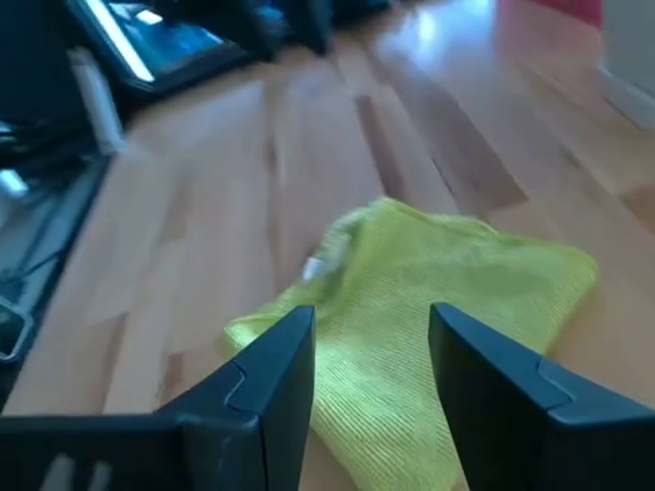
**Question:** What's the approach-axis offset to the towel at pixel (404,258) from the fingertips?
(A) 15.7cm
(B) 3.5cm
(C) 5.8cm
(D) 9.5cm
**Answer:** A

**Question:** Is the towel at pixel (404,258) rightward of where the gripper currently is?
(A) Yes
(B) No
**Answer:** A

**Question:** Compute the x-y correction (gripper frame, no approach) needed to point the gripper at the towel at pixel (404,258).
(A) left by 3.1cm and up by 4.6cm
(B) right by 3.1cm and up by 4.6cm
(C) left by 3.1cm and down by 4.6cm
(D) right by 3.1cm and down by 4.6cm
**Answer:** D

